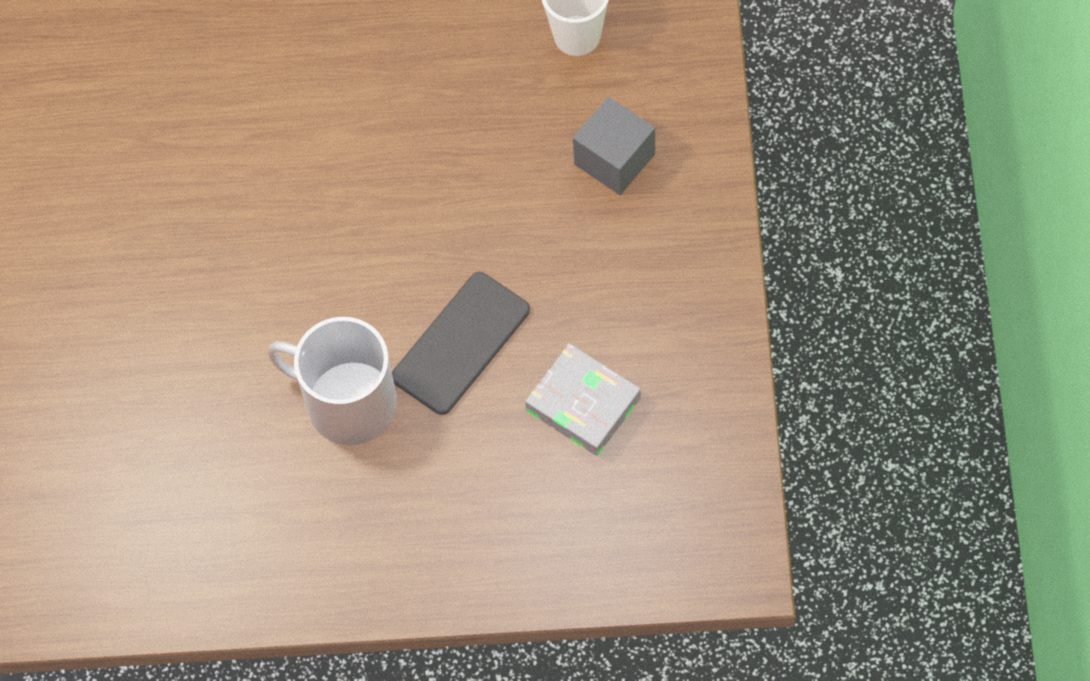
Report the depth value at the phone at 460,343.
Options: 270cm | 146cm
270cm
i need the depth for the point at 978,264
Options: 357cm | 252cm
357cm
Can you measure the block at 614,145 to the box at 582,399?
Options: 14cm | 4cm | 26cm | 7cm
26cm
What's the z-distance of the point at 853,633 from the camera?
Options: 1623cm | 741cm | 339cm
339cm
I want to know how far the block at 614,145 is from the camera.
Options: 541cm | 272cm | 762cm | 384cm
272cm
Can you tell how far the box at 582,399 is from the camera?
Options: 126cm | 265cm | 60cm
265cm
